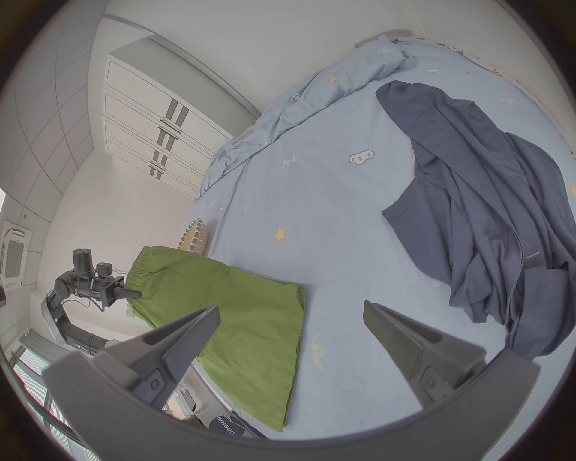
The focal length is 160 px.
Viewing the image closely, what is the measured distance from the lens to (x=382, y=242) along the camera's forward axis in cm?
19.8

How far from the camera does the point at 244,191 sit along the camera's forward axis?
577 mm

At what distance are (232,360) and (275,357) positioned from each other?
0.129 m

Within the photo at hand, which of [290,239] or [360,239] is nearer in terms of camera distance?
[360,239]

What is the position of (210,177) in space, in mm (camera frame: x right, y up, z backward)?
(-551, 384, -1008)

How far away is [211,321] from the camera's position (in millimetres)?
79

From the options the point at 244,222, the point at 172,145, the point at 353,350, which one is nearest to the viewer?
the point at 353,350

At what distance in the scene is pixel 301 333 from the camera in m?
0.215

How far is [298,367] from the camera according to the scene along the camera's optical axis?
0.194 meters

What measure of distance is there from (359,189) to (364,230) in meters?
0.080

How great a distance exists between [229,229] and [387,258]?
1.581 ft

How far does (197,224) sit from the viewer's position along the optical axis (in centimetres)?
58.4

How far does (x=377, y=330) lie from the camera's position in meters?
0.069

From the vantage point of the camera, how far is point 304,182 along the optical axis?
36.4 centimetres

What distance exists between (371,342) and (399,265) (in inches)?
4.08

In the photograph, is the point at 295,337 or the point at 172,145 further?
the point at 172,145

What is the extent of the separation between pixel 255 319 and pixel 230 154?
0.881 m

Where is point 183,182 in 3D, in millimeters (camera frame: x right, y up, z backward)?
(-1489, 698, -1922)

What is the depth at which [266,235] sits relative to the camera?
37.7cm

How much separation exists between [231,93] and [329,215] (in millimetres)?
1784

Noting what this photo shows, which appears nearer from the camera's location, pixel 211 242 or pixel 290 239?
pixel 290 239

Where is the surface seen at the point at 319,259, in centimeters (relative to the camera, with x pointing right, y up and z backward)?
(5.3, -4.7, -25.7)

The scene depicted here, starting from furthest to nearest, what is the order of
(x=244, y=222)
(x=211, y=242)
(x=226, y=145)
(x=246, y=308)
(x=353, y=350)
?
(x=226, y=145)
(x=211, y=242)
(x=244, y=222)
(x=246, y=308)
(x=353, y=350)
